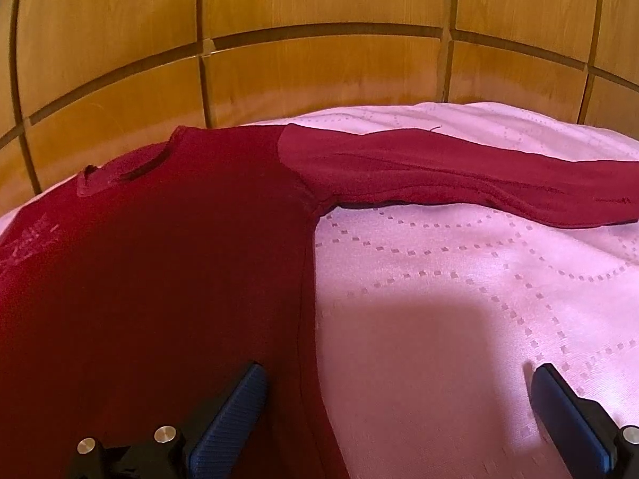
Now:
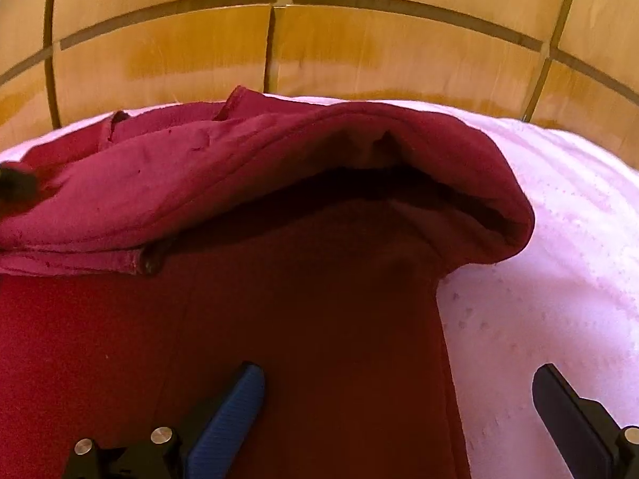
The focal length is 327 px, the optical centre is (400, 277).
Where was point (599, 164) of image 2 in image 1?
[516, 120]
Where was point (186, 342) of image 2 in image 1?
[136, 275]
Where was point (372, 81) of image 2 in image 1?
[296, 101]
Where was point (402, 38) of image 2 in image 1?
[312, 58]
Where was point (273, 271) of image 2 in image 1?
[193, 227]
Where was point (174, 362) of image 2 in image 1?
[128, 285]
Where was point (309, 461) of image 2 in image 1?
on the gripper
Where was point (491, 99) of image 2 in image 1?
[406, 90]
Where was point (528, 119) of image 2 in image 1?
[446, 99]
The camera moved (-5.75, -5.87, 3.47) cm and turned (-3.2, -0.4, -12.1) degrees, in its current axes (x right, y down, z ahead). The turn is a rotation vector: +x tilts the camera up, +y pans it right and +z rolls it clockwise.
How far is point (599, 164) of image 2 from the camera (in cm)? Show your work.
Same point in image 1: (516, 120)
Lens distortion: too large to triangulate
Estimated depth ~ 38.9 cm
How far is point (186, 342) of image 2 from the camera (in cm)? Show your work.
Same point in image 1: (136, 275)
Lens distortion: too large to triangulate
Estimated depth ~ 9.2 cm
